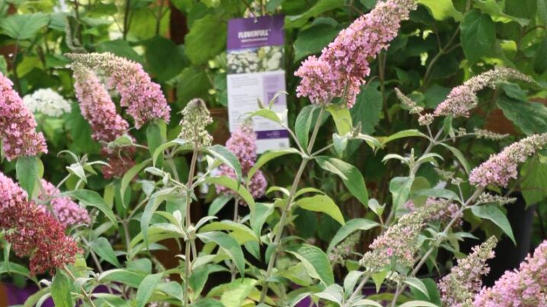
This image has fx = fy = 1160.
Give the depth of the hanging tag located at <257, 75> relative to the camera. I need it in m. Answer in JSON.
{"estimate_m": 1.79}
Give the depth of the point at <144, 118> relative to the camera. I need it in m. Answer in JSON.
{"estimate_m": 1.55}
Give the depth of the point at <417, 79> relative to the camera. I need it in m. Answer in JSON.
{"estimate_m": 1.86}
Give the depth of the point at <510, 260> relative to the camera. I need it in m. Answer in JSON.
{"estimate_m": 2.11}
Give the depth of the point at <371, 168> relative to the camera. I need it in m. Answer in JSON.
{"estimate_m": 1.89}
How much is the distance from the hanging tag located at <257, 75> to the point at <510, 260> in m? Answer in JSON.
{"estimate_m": 0.64}
